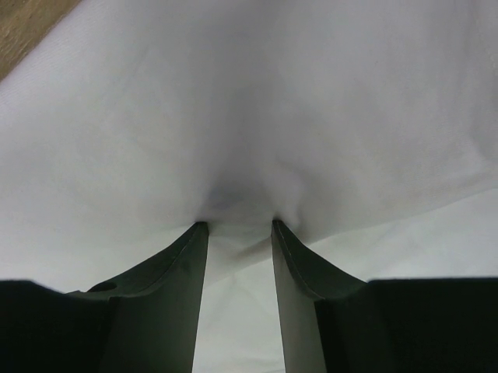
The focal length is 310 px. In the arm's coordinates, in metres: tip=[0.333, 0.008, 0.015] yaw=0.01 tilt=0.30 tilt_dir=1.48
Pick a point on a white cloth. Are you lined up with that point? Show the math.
White cloth: pixel (336, 116)
Spot straight below the gripper: (238, 228)
Gap right in the image: about 0.040 m
Gap up in the image: about 0.056 m
Image right, in the arm's axes = (cos(yaw), sin(yaw)) = (cos(0.01), sin(0.01)) = (1.000, 0.010)
Image up, in the arm's axes = (-sin(yaw), cos(yaw)) = (-0.010, 1.000)
Move = gap right * image right + gap up * image up = 0.040 * (1.000, 0.010) + 0.056 * (-0.010, 1.000) = (0.039, 0.056) m
Target = tip + move = (0.333, 0.008) + (0.039, 0.056) = (0.372, 0.064) m
Distance to move = sqrt(0.039^2 + 0.056^2) = 0.068 m
Lined up (within 0.02 m)? 0.068 >= 0.02, so no
